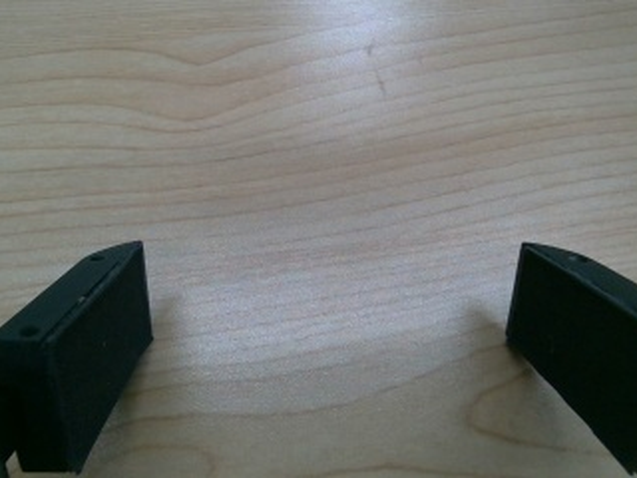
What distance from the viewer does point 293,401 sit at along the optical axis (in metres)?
0.093

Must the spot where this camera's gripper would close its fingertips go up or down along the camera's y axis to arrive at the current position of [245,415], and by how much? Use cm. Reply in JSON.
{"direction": "down", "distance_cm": 3.1}

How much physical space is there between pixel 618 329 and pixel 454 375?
38 millimetres

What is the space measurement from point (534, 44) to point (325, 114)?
0.266ft

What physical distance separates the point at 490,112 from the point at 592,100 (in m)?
0.034

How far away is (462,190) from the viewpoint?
122 mm

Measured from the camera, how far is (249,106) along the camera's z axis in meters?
0.133

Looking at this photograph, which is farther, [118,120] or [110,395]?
[118,120]

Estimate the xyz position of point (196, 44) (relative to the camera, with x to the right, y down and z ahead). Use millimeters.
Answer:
(-42, -67, 145)

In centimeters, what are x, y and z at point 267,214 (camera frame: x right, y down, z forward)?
(-1.4, -0.7, 11.5)

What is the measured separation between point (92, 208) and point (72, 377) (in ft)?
0.211

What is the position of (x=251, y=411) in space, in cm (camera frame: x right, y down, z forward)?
(-1.4, 3.7, 9.1)

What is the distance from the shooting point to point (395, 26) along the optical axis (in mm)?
155

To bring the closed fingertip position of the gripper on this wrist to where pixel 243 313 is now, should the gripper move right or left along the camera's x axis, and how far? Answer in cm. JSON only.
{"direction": "left", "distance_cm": 2.1}

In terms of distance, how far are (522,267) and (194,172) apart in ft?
0.281

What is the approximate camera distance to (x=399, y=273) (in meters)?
0.109

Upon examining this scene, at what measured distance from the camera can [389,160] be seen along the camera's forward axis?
0.413 ft

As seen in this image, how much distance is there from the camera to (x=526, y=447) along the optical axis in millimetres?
92

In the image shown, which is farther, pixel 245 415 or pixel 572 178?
pixel 572 178

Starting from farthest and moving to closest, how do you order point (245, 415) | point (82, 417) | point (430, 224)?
point (430, 224), point (245, 415), point (82, 417)

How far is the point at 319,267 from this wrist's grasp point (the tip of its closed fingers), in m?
0.005

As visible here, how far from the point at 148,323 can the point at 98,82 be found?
87 millimetres

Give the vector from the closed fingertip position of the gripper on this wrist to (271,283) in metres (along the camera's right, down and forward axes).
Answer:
(-0.014, 0.005, -0.008)

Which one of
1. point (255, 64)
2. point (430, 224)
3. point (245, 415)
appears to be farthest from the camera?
point (255, 64)

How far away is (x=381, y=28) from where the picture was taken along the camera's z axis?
0.505ft

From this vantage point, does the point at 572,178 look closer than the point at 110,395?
No

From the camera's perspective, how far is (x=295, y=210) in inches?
4.56
